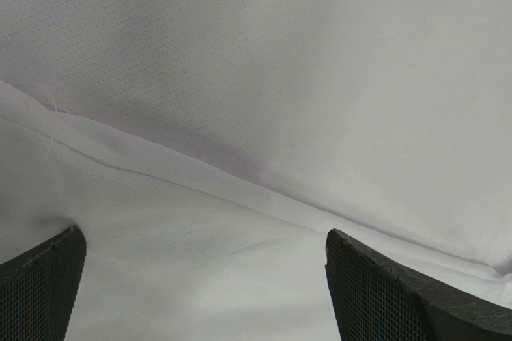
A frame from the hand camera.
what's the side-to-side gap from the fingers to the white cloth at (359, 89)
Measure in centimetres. Approximately 6.5 cm right.
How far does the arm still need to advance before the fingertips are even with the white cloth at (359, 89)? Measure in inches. Around 2.5 in forward.
